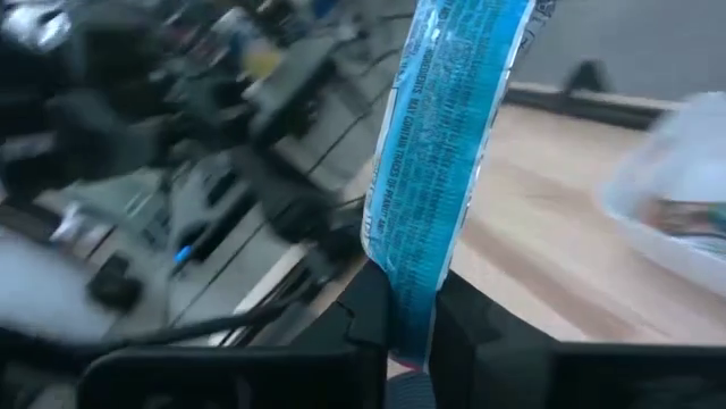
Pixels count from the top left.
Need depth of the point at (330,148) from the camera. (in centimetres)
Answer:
Somewhere near 291.1 cm.
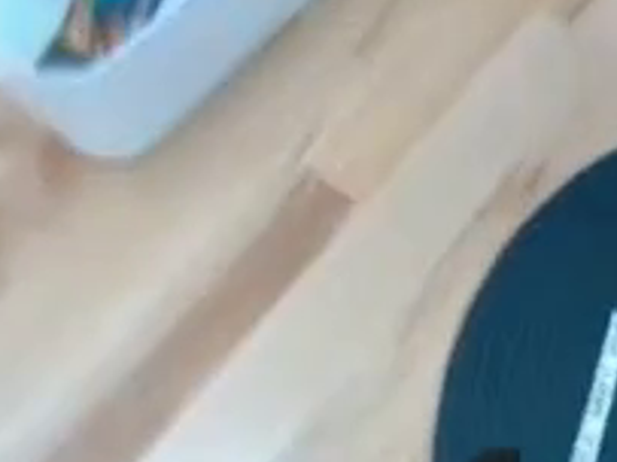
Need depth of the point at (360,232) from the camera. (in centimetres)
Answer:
Somewhere near 46.5 cm.
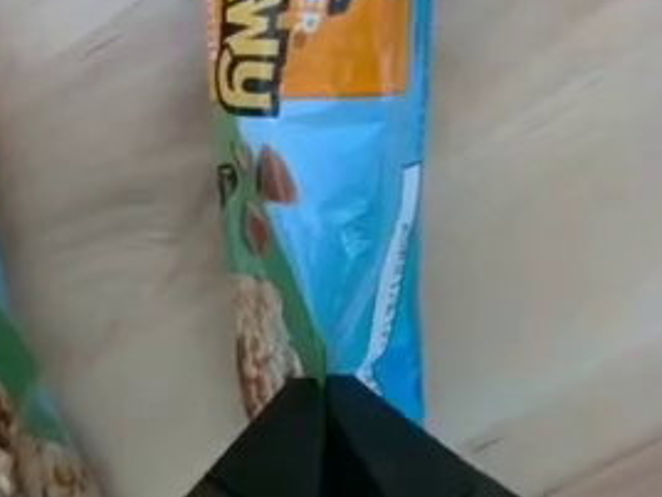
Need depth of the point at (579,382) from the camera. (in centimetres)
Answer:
Somewhere near 13.6 cm.
